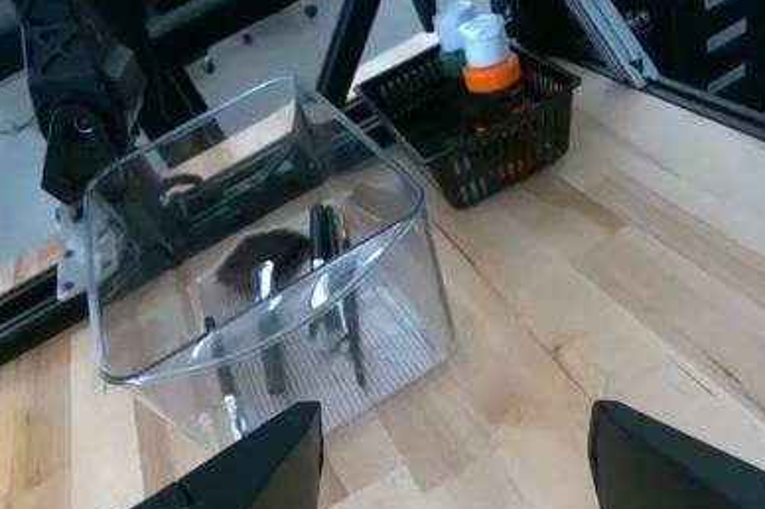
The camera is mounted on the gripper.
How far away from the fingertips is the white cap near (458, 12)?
34.8 cm

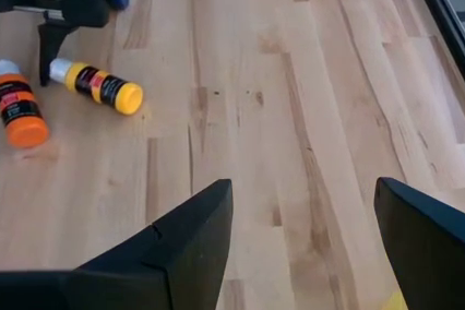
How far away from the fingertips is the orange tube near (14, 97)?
37.4 cm

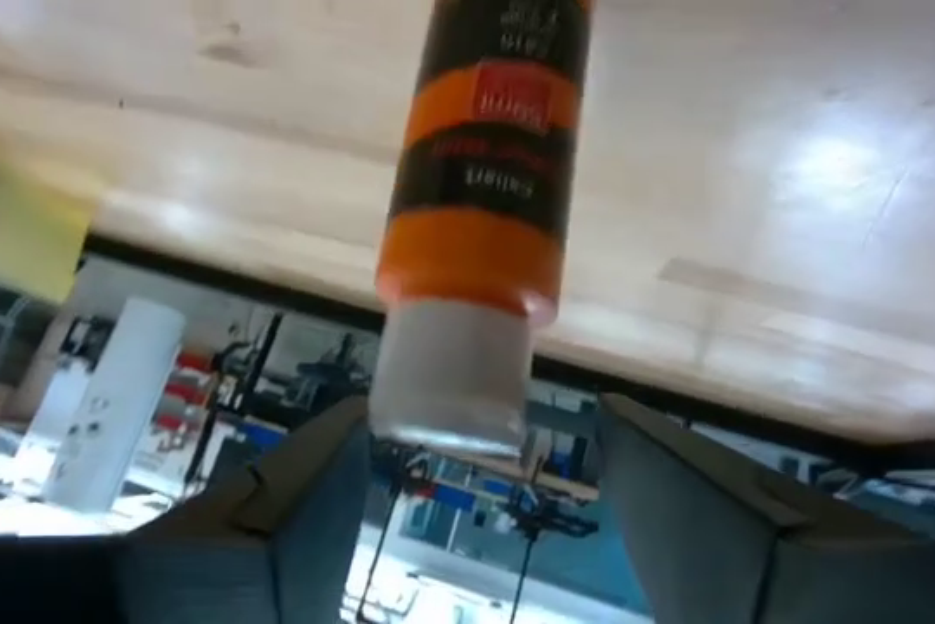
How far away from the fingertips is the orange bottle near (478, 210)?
4.1 cm

